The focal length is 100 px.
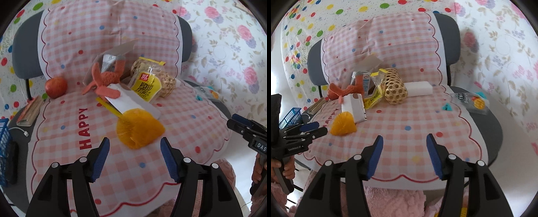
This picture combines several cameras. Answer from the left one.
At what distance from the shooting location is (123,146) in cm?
15.9

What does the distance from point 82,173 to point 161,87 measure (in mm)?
247

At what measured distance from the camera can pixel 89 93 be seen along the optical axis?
27.0 cm

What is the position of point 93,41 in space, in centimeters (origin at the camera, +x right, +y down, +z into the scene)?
(-12.1, -21.6, 23.3)

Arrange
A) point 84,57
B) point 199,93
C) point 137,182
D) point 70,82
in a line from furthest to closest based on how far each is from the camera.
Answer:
point 199,93
point 70,82
point 84,57
point 137,182

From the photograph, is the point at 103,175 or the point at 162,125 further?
the point at 162,125

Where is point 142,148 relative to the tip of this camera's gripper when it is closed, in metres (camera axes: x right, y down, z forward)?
(0.013, 0.022, 0.032)

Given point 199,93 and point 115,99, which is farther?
point 199,93

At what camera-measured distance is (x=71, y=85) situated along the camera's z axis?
306mm

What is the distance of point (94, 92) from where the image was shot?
272 millimetres

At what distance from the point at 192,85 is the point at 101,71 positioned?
1.289ft

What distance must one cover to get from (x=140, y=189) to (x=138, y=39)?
40.7 centimetres

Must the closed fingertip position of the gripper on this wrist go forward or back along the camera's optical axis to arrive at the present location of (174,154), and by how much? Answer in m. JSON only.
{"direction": "back", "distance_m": 0.050}

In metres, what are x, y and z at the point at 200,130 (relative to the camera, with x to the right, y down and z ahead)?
(0.162, 0.042, 0.212)

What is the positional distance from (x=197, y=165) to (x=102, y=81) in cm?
21.5

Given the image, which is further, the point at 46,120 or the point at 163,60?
the point at 163,60

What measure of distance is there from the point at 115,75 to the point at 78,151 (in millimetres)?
186

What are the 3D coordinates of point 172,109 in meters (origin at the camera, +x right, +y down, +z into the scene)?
(0.098, -0.010, 0.255)

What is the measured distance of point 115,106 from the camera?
19.5cm

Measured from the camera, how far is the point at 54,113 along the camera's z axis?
20.5 cm

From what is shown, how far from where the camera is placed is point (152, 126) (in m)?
0.176

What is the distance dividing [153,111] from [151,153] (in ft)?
0.282

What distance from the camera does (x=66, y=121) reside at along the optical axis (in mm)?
189

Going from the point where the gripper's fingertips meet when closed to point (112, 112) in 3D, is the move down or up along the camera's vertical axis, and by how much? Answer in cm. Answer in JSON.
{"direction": "up", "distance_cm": 3.6}

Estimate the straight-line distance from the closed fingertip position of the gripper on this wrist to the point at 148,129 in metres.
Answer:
0.046

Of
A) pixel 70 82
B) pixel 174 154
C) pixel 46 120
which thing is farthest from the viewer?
pixel 70 82

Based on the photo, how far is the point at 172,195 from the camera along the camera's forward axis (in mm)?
126
